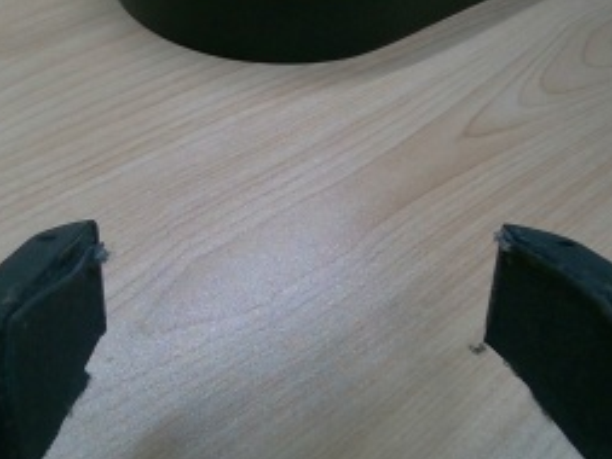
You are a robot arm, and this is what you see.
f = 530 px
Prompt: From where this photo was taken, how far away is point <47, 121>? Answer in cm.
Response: 17.2 centimetres.

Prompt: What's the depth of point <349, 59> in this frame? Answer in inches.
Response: 8.4 inches.

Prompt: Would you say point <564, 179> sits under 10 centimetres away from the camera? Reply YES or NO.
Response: NO.

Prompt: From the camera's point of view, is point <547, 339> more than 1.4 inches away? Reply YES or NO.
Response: YES.

